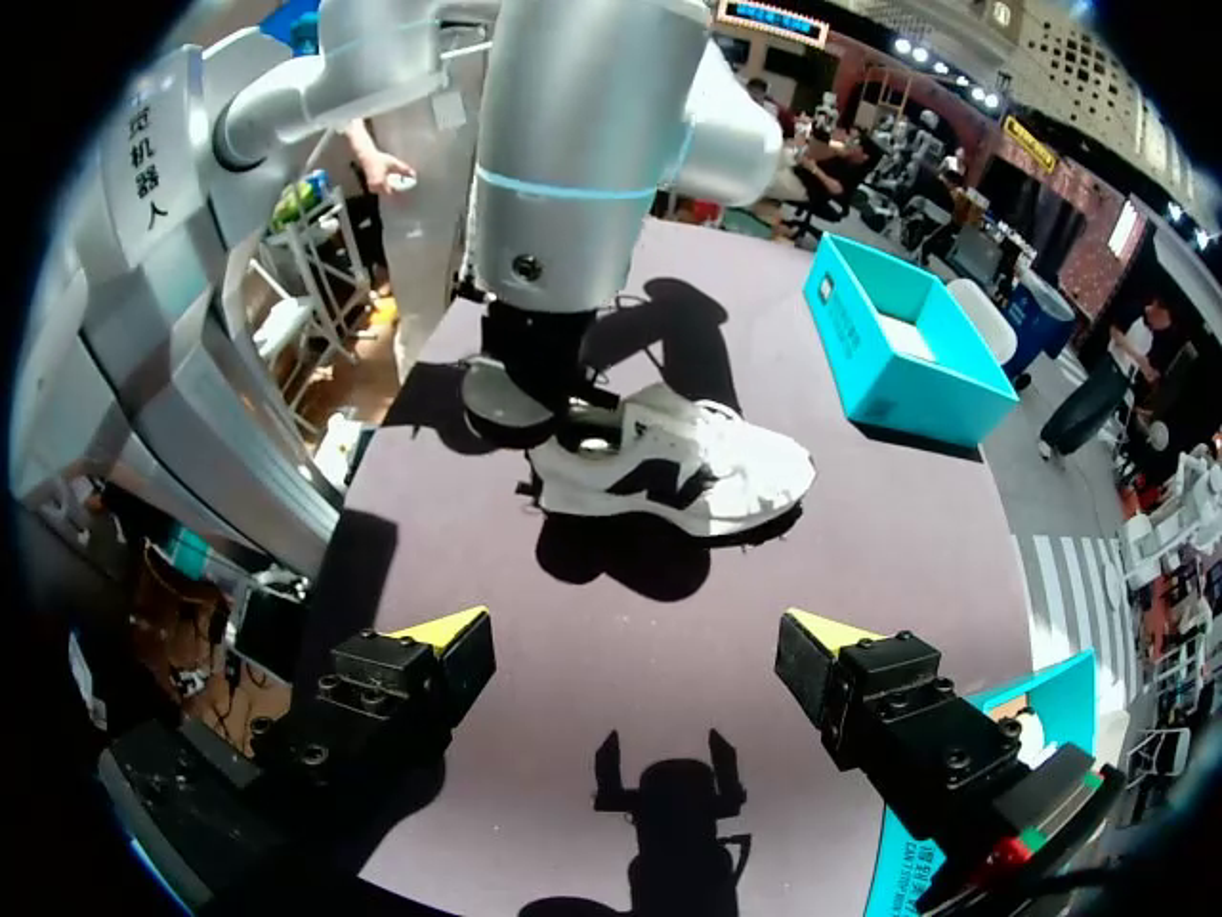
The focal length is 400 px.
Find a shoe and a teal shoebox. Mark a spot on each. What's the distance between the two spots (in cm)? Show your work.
Shoe: pixel (680, 459), depth ≈ 35.7 cm
Teal shoebox: pixel (913, 367), depth ≈ 42.7 cm
Offset across the image ≈ 34.7 cm
Depth offset = 42.7 - 35.7 = 7.0 cm
Total distance = √(offset across the image² + depth offset²) = √(34.7² + 7.0²) = 35.4 cm
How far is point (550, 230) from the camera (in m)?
0.16
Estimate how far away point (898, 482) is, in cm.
48.3
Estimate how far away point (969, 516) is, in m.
0.46
